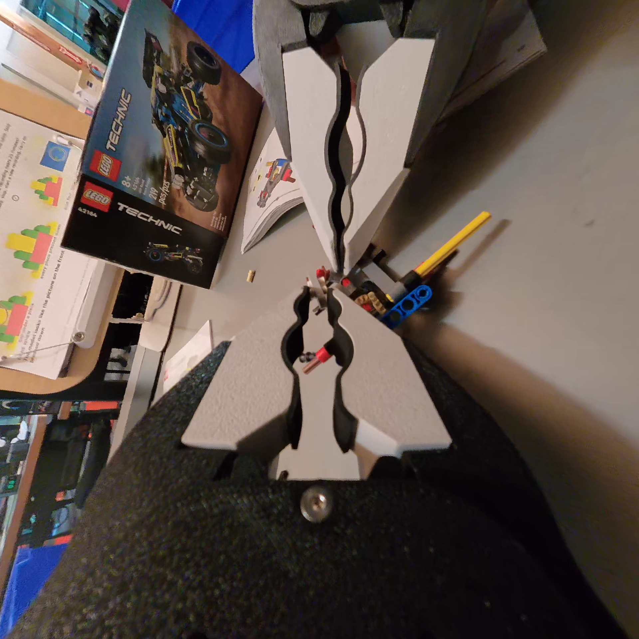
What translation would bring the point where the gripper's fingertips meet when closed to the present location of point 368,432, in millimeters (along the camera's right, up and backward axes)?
(12, -43, 85)

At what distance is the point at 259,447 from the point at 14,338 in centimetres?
40.9

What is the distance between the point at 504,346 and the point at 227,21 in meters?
0.523

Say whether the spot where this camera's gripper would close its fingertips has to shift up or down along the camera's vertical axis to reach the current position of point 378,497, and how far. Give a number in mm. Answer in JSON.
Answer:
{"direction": "down", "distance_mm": 48}

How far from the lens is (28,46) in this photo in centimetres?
416.5

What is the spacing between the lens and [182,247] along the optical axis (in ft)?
0.999

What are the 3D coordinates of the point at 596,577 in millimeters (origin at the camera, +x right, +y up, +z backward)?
(87, -81, -84)

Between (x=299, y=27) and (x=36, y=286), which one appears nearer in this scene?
(x=299, y=27)

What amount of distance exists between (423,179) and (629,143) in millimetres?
82

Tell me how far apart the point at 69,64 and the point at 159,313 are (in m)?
6.787

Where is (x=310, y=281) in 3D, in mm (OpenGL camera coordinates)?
(-5, 22, -152)

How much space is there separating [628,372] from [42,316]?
479 mm

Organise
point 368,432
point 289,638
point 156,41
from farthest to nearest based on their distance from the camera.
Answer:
point 156,41
point 368,432
point 289,638

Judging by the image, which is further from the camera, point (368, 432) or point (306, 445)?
point (306, 445)

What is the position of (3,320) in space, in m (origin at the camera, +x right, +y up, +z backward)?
(-0.358, -0.002, -0.303)

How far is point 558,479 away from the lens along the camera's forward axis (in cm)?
9.5

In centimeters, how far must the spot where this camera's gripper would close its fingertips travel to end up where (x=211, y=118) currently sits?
28.9

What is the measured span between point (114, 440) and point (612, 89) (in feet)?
2.355

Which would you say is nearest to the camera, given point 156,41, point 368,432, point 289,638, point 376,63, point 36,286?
point 289,638

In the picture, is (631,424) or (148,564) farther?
(631,424)

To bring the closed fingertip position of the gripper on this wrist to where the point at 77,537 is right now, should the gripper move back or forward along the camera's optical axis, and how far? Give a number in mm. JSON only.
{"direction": "back", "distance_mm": 103}

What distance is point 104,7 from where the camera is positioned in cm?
414.2

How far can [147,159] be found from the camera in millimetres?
269

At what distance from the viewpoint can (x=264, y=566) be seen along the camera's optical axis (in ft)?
0.139

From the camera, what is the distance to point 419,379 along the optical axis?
82mm

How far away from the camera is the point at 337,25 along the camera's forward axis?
0.364 feet

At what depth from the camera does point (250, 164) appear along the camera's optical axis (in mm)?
336
